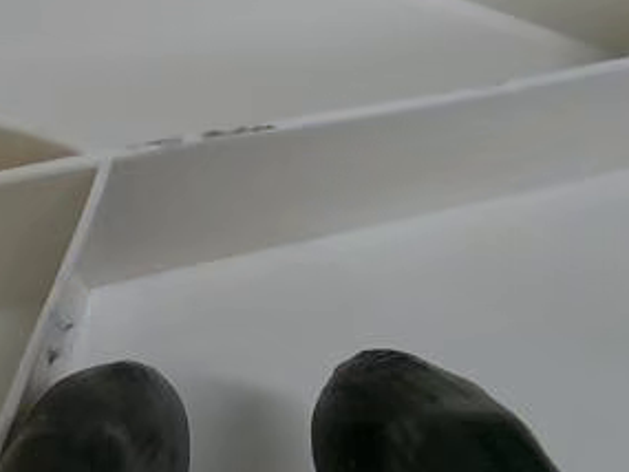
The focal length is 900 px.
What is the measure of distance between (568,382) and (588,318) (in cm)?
1.3

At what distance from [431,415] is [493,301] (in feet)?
0.239

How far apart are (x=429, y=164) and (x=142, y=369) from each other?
6.5cm

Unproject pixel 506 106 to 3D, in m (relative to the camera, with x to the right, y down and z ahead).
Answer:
(0.026, -0.018, 0.133)

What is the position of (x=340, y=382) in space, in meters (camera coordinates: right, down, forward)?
(0.003, 0.016, 0.096)

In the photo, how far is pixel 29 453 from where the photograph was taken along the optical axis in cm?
6.8

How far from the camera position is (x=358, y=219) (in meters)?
0.145

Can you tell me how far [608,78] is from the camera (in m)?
0.141

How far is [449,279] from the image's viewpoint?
149mm

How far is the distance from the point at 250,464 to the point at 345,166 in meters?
0.043

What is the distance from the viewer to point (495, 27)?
0.185 m

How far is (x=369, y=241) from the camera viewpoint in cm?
14.8

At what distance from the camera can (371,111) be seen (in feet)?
0.377

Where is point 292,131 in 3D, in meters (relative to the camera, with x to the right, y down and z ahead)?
(-0.003, -0.012, 0.109)

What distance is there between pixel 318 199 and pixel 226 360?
0.089 ft

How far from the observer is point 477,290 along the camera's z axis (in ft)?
0.491

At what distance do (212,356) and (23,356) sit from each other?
27mm

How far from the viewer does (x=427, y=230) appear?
15.3 cm

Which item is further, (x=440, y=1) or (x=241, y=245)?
(x=440, y=1)
